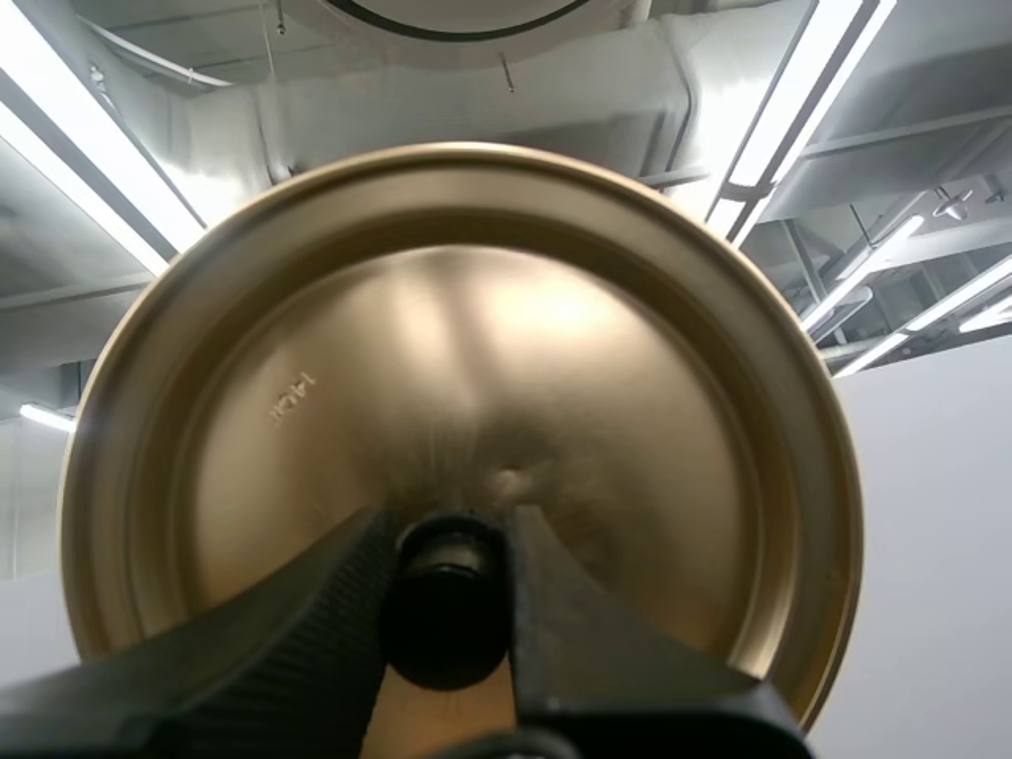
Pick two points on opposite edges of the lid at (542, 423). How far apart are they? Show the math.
True size ≈ 17.1 cm
Edge pixels: (93, 382), (852, 452)
Size in pixels = sqrt((852 - 93)^2 + (452 - 382)^2) = 762 px
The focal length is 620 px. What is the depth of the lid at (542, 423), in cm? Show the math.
Depth = focal length * true size / size in pixels = 620 * 17.1 / 762 = 13.9 cm
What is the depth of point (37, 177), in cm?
171.2
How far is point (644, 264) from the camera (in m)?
0.142
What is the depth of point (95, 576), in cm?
13.7
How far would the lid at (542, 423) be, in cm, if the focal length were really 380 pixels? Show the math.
Depth = focal length * true size / size in pixels = 380 * 17.1 / 762 = 8.5 cm
